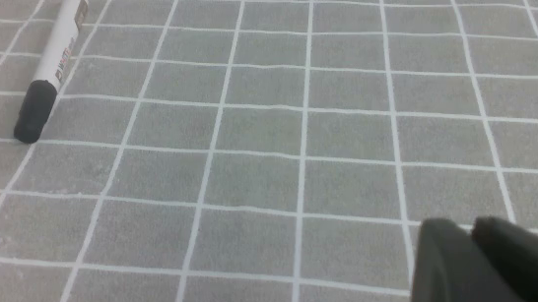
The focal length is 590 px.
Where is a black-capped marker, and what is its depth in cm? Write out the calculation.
Location: (52, 66)
Opposite edges: (39, 61), (64, 71)
Apparent span = √((64 − 39)² + (71 − 61)²) = 27 px
True span ≈ 1.5 cm
Depth = focal length × true span ÷ apparent span = 590 × 1.5 ÷ 27 = 32.8 cm
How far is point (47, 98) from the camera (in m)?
0.334
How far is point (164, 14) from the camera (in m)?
0.413
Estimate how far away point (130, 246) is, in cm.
27.0
